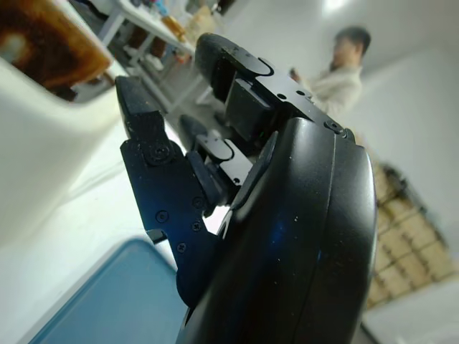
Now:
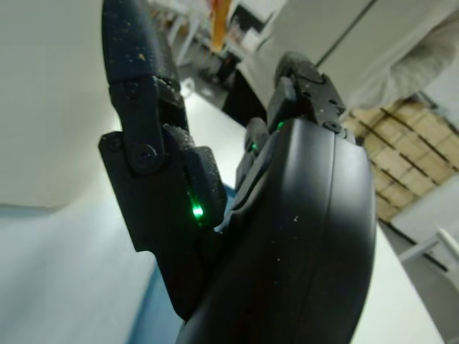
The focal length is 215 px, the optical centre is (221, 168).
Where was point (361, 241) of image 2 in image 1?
on the gripper
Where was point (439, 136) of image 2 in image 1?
[423, 240]
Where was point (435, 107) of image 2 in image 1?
[424, 209]
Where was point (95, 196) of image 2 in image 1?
[24, 240]
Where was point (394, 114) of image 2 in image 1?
[384, 205]
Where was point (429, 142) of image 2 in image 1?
[412, 244]
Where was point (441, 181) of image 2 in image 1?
[417, 287]
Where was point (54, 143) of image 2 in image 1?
out of view
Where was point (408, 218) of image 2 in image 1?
[379, 318]
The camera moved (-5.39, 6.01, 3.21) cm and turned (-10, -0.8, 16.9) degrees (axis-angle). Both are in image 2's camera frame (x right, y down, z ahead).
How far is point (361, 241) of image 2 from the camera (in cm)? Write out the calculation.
Same point in image 1: it moves with the camera, so can't triangulate
Estimated depth ≈ 6.3 cm
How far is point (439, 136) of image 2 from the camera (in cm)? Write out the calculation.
Same point in image 1: (423, 240)
Lens distortion: too large to triangulate
Estimated depth ≈ 244.4 cm
